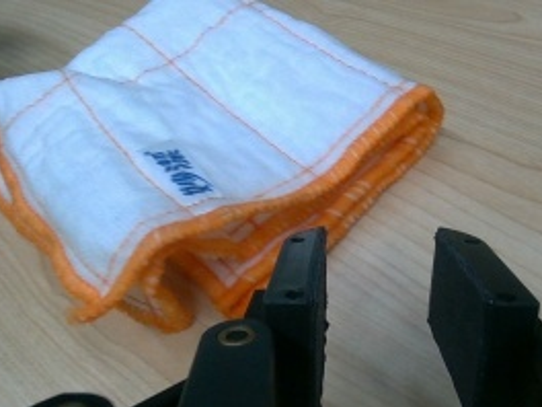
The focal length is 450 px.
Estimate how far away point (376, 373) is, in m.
0.132
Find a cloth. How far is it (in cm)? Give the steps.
Position in the image: (220, 134)
Opposite edges: (30, 240), (381, 66)
Apparent span = sqrt((381 - 30)**2 + (240 - 66)**2) = 392 px
Physical span ~ 13.6 cm
Distance from the camera = focal length * physical span / apparent span = 450 * 13.6 / 392 = 15.6 cm
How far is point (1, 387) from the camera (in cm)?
13.7
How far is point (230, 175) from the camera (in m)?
0.141
